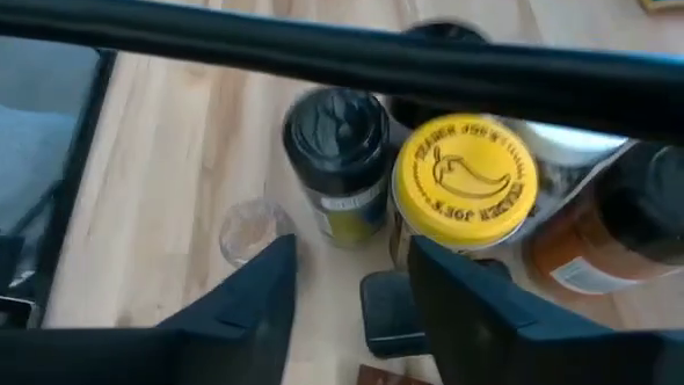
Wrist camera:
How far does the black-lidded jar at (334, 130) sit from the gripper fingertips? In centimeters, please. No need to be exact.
6 cm.
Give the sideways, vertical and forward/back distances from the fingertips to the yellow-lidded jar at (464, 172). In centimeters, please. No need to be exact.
4 cm to the right, 1 cm up, 3 cm forward.
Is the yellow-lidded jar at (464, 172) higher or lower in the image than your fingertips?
Higher.
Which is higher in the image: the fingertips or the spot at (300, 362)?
The fingertips.
